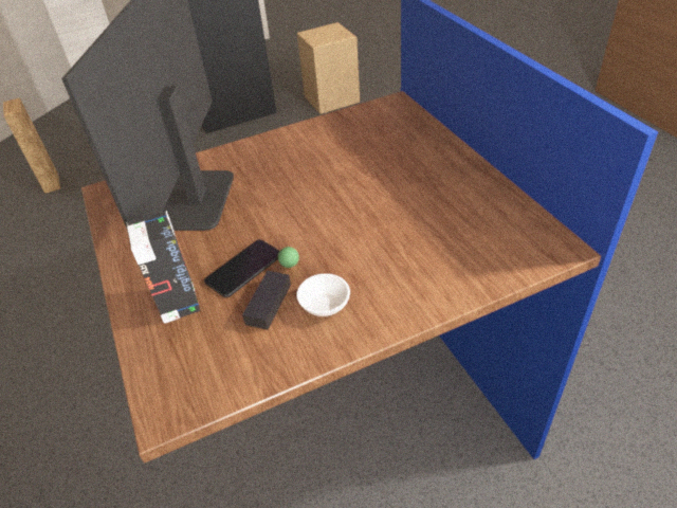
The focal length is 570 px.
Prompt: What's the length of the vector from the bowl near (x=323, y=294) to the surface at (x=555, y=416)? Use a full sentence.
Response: The estimated distance from the surface at (x=555, y=416) to the bowl near (x=323, y=294) is 109.2 cm.

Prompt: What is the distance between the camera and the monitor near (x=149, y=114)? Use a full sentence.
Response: From the lens, the monitor near (x=149, y=114) is about 111.3 cm away.

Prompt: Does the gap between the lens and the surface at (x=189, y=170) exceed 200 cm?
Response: No

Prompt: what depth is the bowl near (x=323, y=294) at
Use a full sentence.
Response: In camera coordinates, the bowl near (x=323, y=294) has a depth of 110.4 cm.

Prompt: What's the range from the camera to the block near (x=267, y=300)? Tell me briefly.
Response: The block near (x=267, y=300) sits 107.0 cm from the camera.

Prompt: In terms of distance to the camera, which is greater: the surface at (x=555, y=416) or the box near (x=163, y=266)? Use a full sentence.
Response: Given the surface at (x=555, y=416) and the box near (x=163, y=266), the farther one from the lens is the surface at (x=555, y=416).

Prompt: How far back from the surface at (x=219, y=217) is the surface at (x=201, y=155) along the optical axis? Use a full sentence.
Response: The depth of the surface at (x=201, y=155) minus the depth of the surface at (x=219, y=217) comes out to 20.6 cm.

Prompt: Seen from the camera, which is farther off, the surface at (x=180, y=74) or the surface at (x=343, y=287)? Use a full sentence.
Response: When the surface at (x=180, y=74) and the surface at (x=343, y=287) are compared by camera distance, the farther is the surface at (x=180, y=74).

